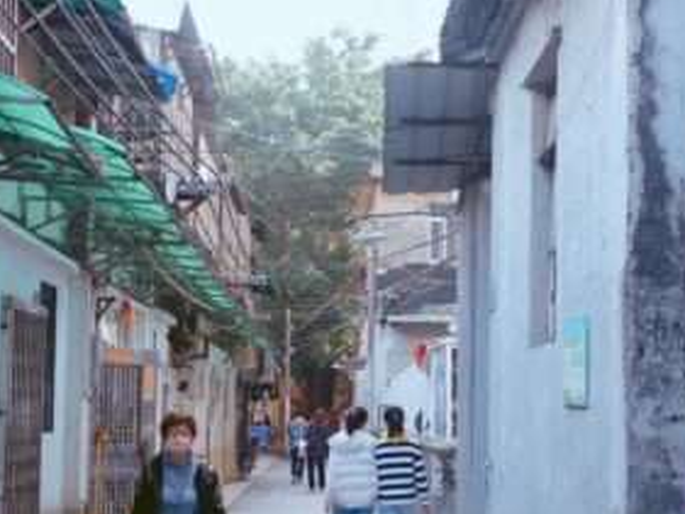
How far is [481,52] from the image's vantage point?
42.6 ft

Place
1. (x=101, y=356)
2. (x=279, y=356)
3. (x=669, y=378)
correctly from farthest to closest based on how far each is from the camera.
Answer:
(x=279, y=356) > (x=101, y=356) > (x=669, y=378)

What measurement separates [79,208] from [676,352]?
570 centimetres

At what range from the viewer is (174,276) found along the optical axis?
1722cm

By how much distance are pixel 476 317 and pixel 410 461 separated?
5.65 feet

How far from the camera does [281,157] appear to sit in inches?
1616

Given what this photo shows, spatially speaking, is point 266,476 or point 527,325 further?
point 266,476

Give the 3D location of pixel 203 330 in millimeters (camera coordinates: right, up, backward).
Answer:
(-2921, -1540, -29666)

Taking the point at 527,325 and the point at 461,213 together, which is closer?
the point at 527,325

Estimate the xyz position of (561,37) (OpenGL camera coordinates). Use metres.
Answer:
(1.44, 1.44, -9.47)

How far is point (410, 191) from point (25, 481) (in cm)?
635

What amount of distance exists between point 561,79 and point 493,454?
4474mm

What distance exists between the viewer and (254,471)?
41.8 metres

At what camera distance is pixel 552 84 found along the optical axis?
10779mm

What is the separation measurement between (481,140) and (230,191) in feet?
56.0

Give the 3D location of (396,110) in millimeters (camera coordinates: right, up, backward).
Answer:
(512, 1402, -13730)

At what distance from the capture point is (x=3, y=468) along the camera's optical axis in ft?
35.6

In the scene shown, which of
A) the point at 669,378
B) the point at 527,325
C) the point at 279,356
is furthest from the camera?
the point at 279,356

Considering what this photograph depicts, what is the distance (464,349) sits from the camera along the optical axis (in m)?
15.6

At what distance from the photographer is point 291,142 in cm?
4132

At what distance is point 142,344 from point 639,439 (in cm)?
1524

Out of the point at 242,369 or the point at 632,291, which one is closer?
the point at 632,291

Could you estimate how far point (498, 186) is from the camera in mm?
12725
